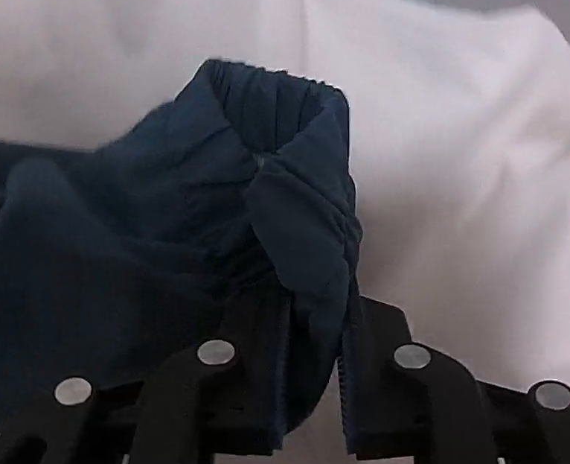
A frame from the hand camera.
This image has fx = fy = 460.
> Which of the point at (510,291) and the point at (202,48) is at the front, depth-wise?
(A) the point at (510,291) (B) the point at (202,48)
(A) the point at (510,291)
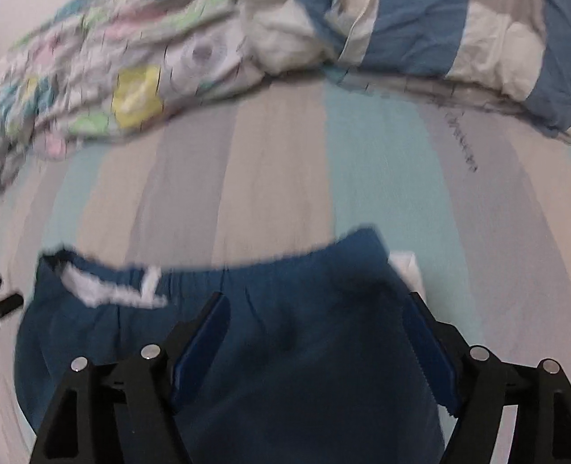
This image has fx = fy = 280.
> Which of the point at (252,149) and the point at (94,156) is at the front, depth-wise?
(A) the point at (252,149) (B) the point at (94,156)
(A) the point at (252,149)
